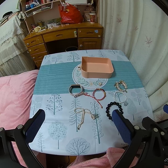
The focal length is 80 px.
distance from camera to the spot at column 104, row 73:
39.9 cm.
farther of the round mat at column 78, row 76 and the table at column 47, row 145:
The round mat.
distance from camera to the spot at column 39, row 131:
27.1 cm.
depth of the spot at column 122, row 124:
7.8 cm.
the spot at column 83, row 117 depth (from camera):
31.5 cm.
